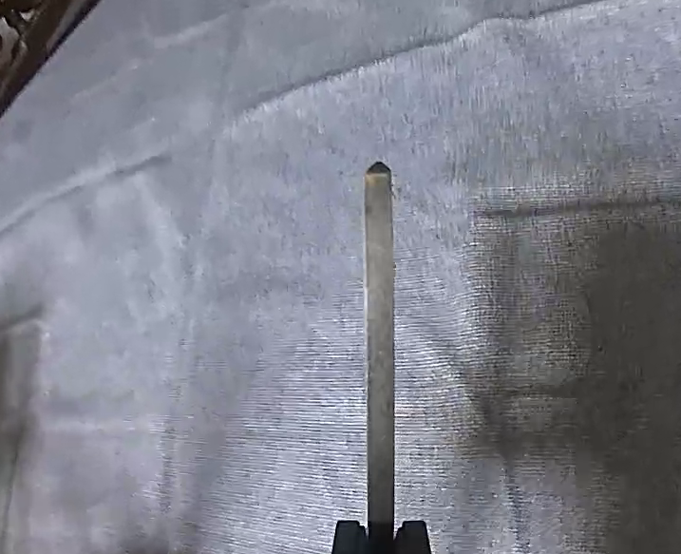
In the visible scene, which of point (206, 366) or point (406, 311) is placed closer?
point (406, 311)

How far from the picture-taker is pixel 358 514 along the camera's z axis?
20.3 centimetres

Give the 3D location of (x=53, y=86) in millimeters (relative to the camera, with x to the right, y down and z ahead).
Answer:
(-318, -225, 575)

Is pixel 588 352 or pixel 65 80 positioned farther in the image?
pixel 65 80

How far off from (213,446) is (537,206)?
177 millimetres

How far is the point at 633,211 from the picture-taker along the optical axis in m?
0.199

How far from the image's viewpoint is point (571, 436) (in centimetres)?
17.7

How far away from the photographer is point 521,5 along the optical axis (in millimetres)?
288

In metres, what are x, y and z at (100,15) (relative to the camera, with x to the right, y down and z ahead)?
(-0.282, -0.321, 0.602)

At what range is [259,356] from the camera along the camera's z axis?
268 mm

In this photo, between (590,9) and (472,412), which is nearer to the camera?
(472,412)

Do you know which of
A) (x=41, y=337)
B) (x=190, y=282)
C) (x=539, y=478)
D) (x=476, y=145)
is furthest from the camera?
(x=41, y=337)

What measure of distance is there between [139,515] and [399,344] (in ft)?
0.523

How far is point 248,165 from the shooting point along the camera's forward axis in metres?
0.336

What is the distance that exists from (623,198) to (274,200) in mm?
178

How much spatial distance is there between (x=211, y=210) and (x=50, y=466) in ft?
0.622

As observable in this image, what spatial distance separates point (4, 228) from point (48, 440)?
259 millimetres

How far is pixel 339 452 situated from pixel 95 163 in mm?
339

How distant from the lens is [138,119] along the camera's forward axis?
1.420 feet

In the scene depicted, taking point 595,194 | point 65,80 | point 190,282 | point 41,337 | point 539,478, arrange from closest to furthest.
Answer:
point 539,478, point 595,194, point 190,282, point 41,337, point 65,80

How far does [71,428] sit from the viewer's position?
1.072ft

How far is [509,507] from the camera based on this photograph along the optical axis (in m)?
0.177

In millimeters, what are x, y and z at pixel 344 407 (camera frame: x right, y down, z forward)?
(1, 52, 230)
